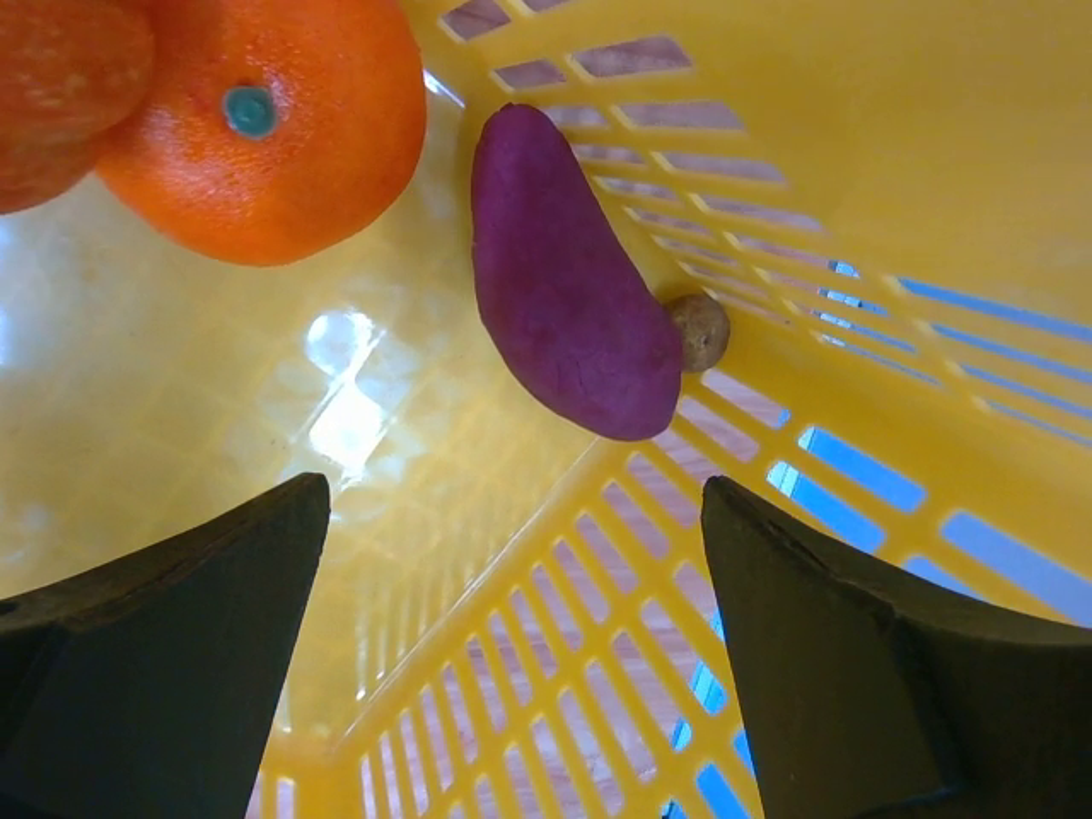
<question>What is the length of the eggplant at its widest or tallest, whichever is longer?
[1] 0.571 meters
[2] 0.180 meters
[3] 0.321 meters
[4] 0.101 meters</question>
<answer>4</answer>
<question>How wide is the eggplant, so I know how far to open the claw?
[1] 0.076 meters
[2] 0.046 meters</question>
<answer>2</answer>
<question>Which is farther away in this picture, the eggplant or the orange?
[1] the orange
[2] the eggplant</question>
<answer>2</answer>
